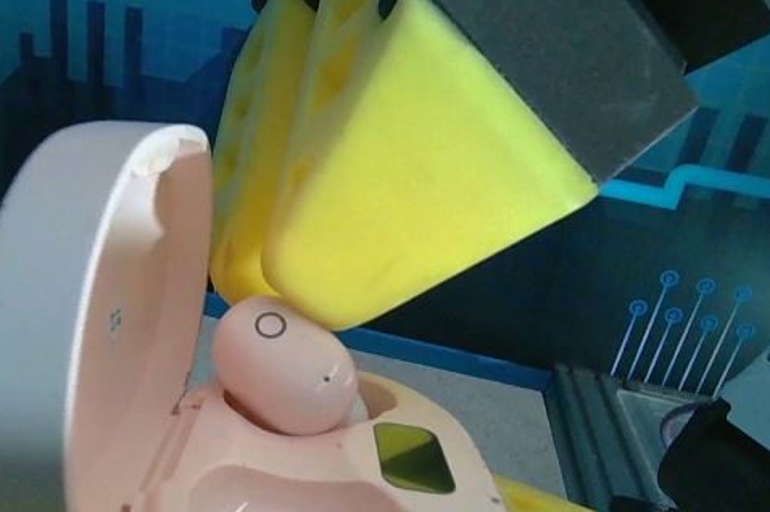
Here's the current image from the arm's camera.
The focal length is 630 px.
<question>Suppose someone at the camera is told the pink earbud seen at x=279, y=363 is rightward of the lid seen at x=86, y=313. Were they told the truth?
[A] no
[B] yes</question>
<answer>B</answer>
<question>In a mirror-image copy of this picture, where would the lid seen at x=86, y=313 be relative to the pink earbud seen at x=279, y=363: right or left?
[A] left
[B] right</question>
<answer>B</answer>
